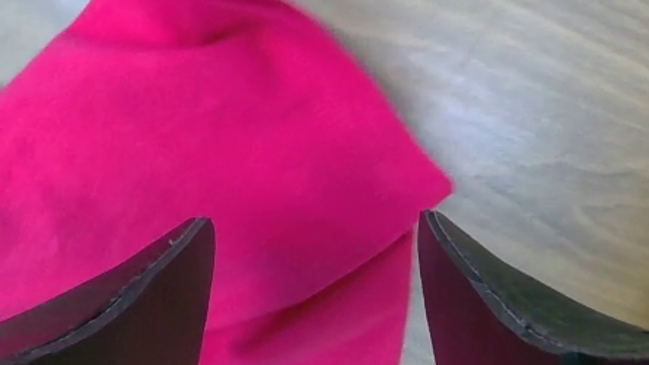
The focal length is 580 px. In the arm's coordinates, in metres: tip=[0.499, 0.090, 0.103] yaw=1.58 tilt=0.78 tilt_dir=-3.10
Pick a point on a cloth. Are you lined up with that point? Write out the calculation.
Cloth: pixel (193, 95)
Going straight down, the gripper lands at: (324, 192)
Error right in the picture: about -0.044 m
Error up in the picture: about 0.033 m
Picture right, in the arm's axes = (cos(yaw), sin(yaw)) = (cos(1.58), sin(1.58)) = (-0.009, 1.000)
Picture up, in the arm's axes = (-sin(yaw), cos(yaw)) = (-1.000, -0.009)
Move = error right * picture right + error up * picture up = -0.044 * (-0.009, 1.000) + 0.033 * (-1.000, -0.009) = (-0.033, -0.044) m
New position = tip + move = (0.499, 0.090) + (-0.033, -0.044) = (0.466, 0.046) m
Distance to move = sqrt((-0.033)^2 + (-0.044)^2) = 0.055 m
Lined up (within 0.02 m)? 0.055 >= 0.02, so no
